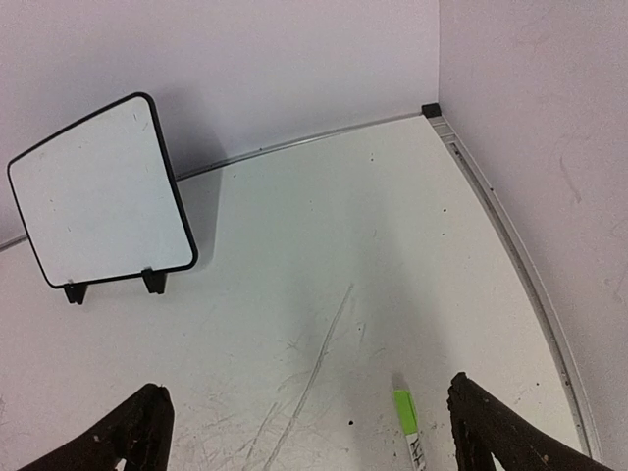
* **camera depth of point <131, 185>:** 34.7 cm
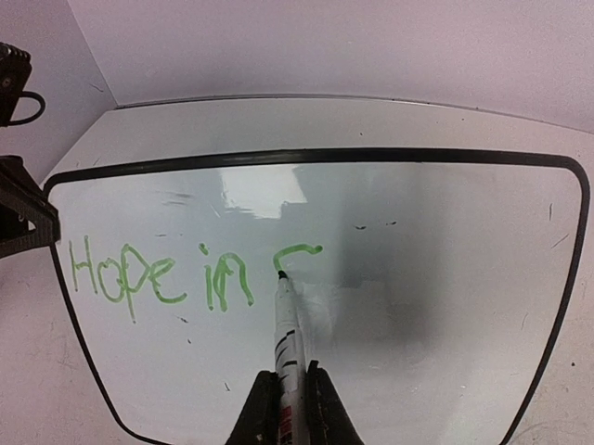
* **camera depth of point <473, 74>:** 42.8 cm
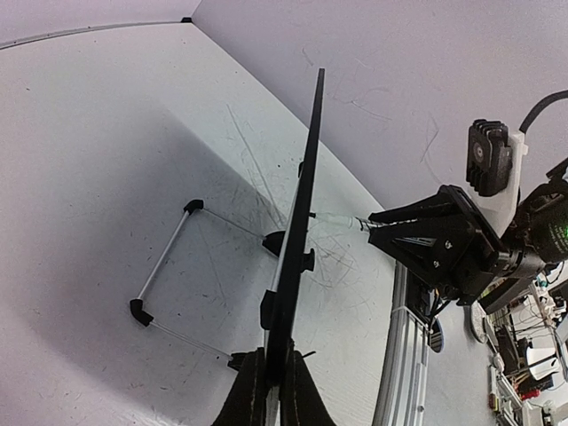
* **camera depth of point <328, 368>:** 32.8 cm
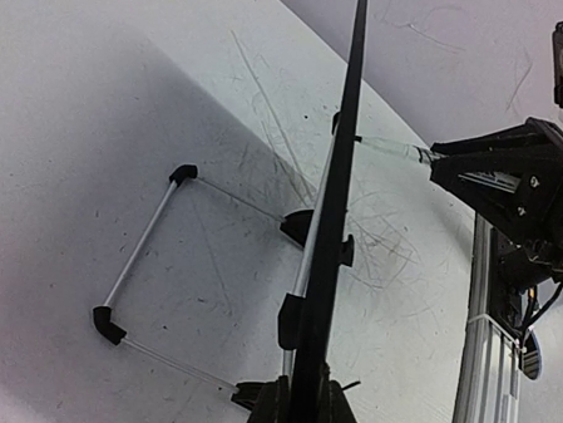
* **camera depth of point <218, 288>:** 30.9 cm
